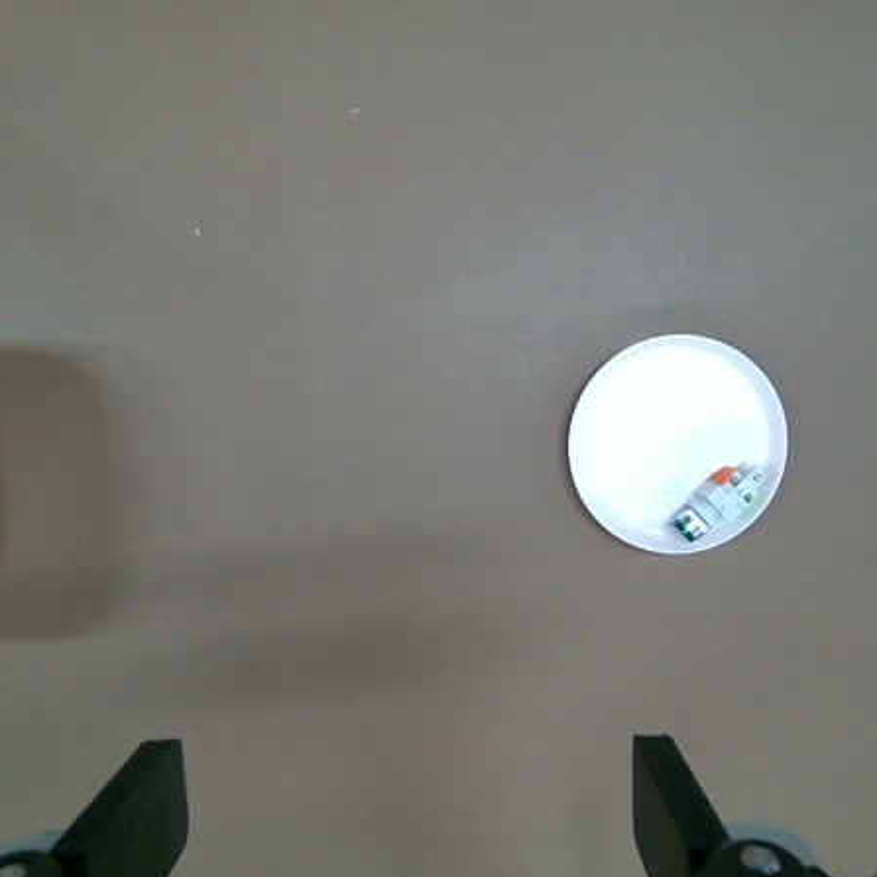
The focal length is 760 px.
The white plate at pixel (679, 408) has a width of 184 millimetres.
